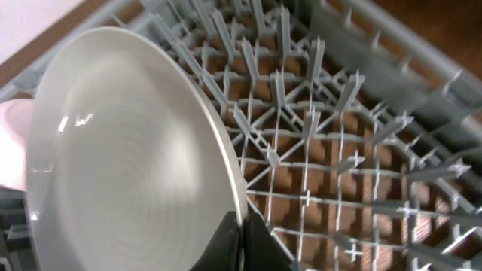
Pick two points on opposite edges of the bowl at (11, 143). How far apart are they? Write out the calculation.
True size ≈ 9.8 cm
Edges: (16, 99), (16, 189)
Size in the image = 189 − 99 = 90 px
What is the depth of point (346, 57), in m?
0.29
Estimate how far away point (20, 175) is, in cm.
25.1
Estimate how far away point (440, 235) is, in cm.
25.6
